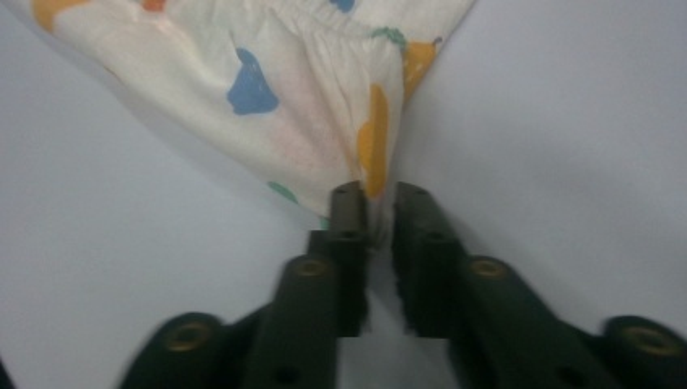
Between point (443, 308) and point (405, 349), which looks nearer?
point (443, 308)

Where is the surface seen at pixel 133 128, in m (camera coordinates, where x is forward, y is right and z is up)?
(0.142, -0.085, 0.026)

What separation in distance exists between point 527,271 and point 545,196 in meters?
0.03

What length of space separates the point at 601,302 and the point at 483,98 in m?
0.08

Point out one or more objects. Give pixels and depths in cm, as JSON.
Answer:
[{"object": "hem", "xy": [368, 174], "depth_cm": 9.8}]

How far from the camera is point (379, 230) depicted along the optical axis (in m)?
0.10

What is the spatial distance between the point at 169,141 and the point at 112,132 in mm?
27

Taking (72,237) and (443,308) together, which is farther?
(72,237)

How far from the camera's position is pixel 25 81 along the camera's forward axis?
0.515 feet

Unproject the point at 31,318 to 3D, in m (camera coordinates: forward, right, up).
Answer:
(0.121, -0.108, -0.043)

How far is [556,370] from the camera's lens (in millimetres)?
46

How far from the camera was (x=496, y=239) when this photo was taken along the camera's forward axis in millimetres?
112

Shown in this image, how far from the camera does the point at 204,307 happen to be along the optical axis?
0.378ft

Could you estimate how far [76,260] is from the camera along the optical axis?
4.97 inches

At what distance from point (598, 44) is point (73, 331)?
21.3cm

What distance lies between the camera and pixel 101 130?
14.3 cm

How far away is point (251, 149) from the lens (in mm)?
112
